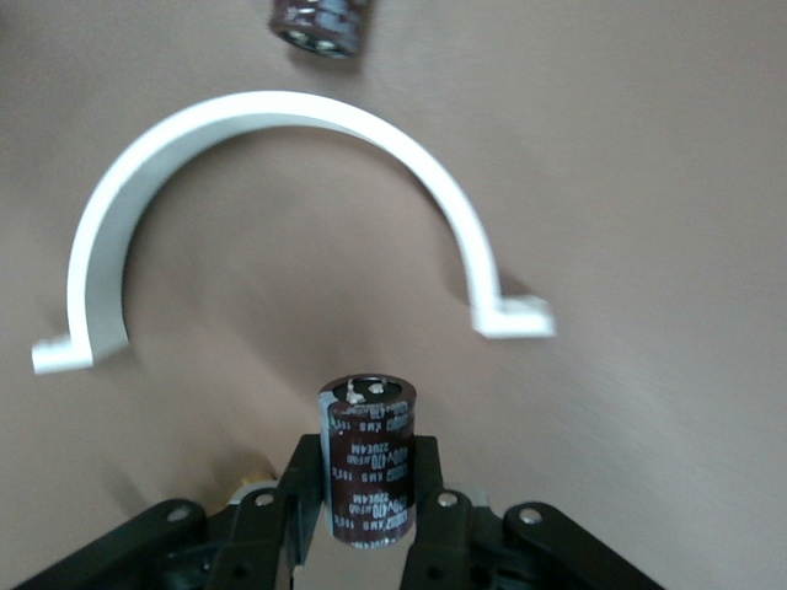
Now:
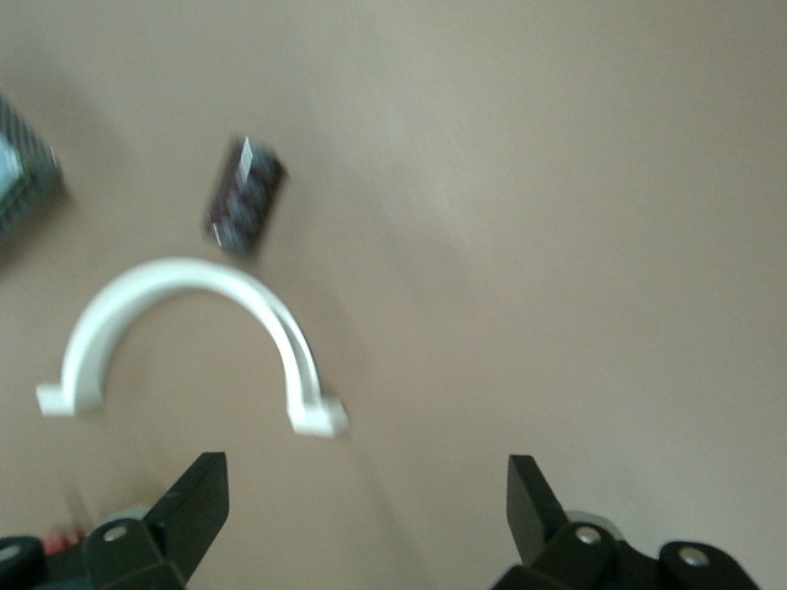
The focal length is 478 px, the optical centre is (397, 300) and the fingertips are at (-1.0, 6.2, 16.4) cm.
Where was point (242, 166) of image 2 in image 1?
out of view
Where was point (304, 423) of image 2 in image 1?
[505, 328]
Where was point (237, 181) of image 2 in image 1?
out of view
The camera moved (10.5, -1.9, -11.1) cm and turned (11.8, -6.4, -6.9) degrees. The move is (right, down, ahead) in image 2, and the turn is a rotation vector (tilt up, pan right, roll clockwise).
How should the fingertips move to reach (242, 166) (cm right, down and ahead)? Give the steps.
In image 1: out of view, so can't triangulate
Depth: about 28.0 cm
Right of the camera = (x - centre x) * depth / focal length = (242 - 397) * 28.0 / 478 = -9.1 cm
Down from the camera = (y - centre y) * depth / focal length = (166 - 300) * 28.0 / 478 = -7.8 cm
From the fingertips = (right, down, depth) - fingertips = (-9.1, -7.8, 28.0) - (-1.0, 6.2, 16.4) = (-8.1, -14.0, 11.6) cm
Between the fingers? no
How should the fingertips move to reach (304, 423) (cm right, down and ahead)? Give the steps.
In image 1: (505, 328)
Lens distortion: small
Without the rotation = (505, 328) rotated by (-11.8, 6.4, 6.9) degrees = (557, 449)
Disparity in x = 557 - 304 = 253 px
Pixels from centre = 557 - 397 = 160 px
Depth = (focal length * move right - pixels from centre * move ahead) / disparity = (478 * 10.5 - 160 * (-11.1)) / 253 = (5019 - (-1776)) / 253 = 6795 / 253 = 26.9 cm
Right of the camera = (x - centre x) * depth / focal length = (304 - 397) * 26.9 / 478 = -5.2 cm
Down from the camera = (y - centre y) * depth / focal length = (423 - 300) * 26.9 / 478 = 6.9 cm
From the fingertips = (right, down, depth) - fingertips = (-5.2, 6.9, 26.9) - (-1.0, 6.2, 16.4) = (-4.2, 0.7, 10.5) cm
Between the fingers? no
